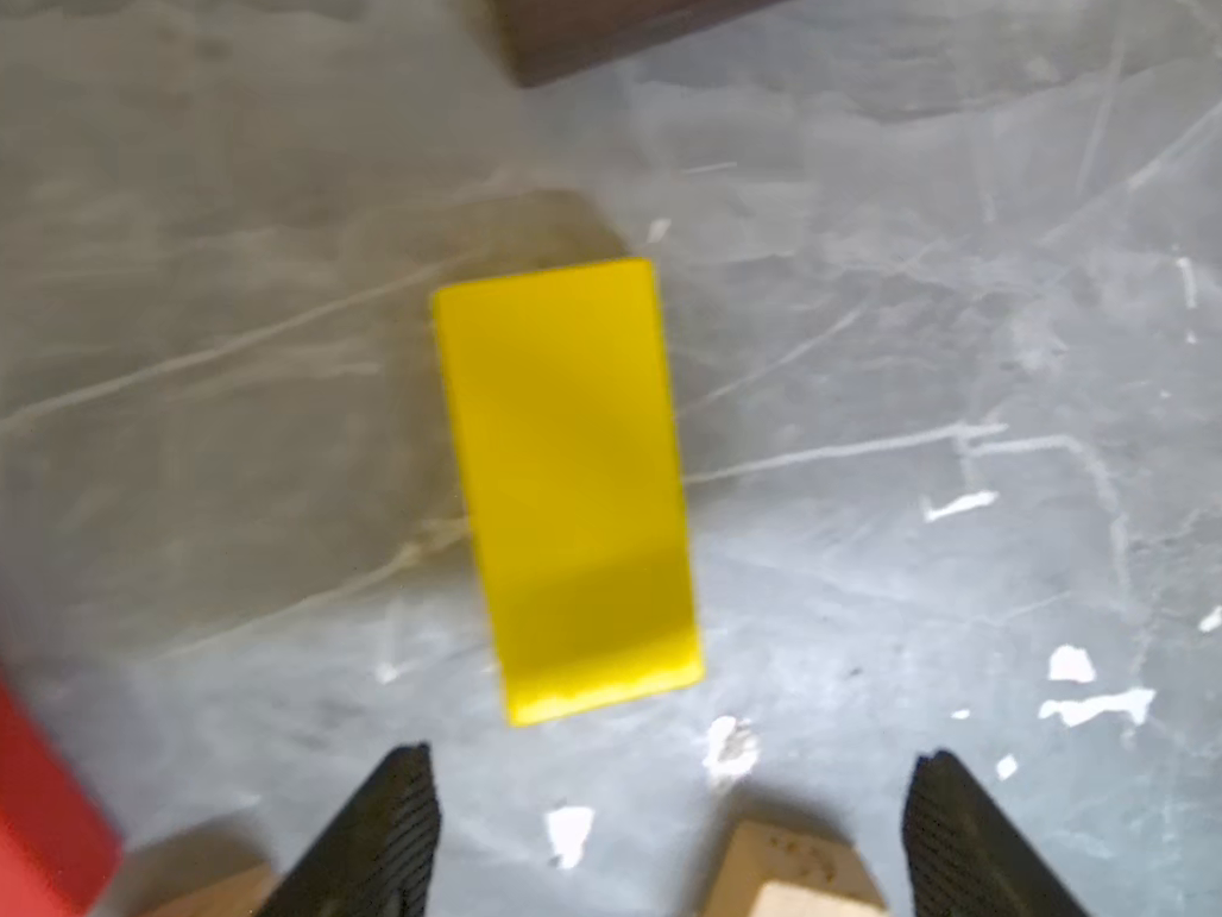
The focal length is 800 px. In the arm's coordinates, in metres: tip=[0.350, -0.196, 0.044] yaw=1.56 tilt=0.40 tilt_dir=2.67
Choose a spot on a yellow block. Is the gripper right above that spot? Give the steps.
Yellow block: pixel (568, 495)
Where the gripper would land: (630, 694)
Gap right in the image ~ -0.008 m
Gap up in the image ~ 0.028 m
Image right, in the arm's axes = (cos(yaw), sin(yaw)) = (cos(1.56), sin(1.56)) = (0.011, 1.000)
Image up, in the arm's axes = (-sin(yaw), cos(yaw)) = (-1.000, 0.011)
Move = gap right * image right + gap up * image up = -0.008 * (0.011, 1.000) + 0.028 * (-1.000, 0.011) = (-0.028, -0.008) m
New position = tip + move = (0.350, -0.196) + (-0.028, -0.008) = (0.322, -0.204) m
Length of the move = sqrt((-0.028)**2 + (-0.008)**2) = 0.029 m
Lined up (within 0.02 m)? 0.029 >= 0.02, so no
